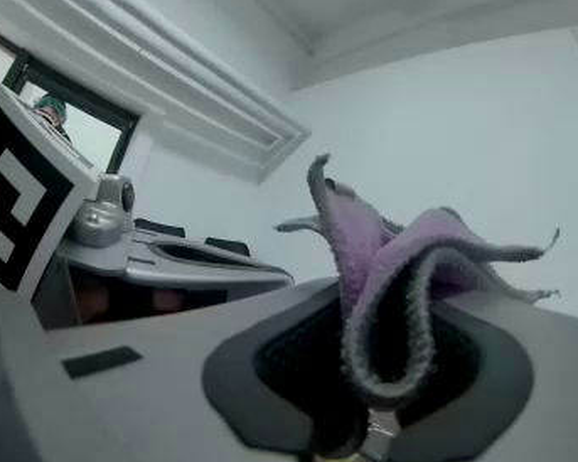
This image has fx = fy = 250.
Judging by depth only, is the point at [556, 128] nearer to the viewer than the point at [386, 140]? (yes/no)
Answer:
yes
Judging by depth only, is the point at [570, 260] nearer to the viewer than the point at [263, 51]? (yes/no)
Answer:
yes
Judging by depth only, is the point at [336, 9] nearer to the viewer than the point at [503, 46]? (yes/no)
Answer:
no
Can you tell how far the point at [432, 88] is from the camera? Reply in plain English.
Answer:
The point at [432, 88] sits about 116.1 cm away.
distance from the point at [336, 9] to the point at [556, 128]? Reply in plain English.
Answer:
Around 202.2 cm.
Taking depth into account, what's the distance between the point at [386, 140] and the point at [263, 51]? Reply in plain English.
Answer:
Somewhere around 145.2 cm.
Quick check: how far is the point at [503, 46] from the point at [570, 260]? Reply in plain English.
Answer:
Somewhere around 122.8 cm.
